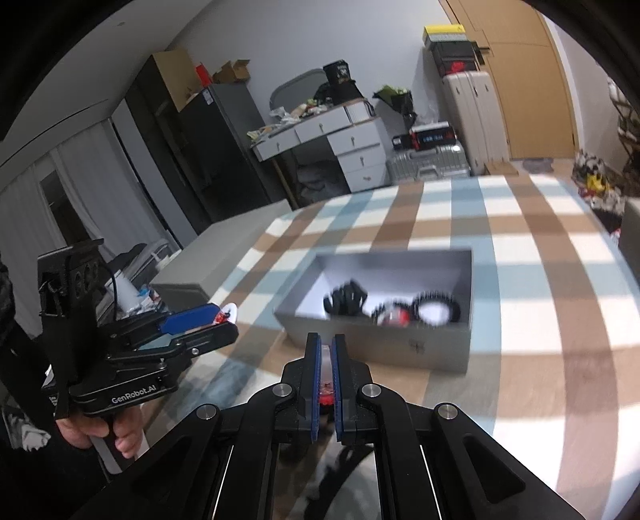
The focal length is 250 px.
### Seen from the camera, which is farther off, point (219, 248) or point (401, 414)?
point (219, 248)

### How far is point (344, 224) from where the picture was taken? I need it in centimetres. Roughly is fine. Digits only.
50

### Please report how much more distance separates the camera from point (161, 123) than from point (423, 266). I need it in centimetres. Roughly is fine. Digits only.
152

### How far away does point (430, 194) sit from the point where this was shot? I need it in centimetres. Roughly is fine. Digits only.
46

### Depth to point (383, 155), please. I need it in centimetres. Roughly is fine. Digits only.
147

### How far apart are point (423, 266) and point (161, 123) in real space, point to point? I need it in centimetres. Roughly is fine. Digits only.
287

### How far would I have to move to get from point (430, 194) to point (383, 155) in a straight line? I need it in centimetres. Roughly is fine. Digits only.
120

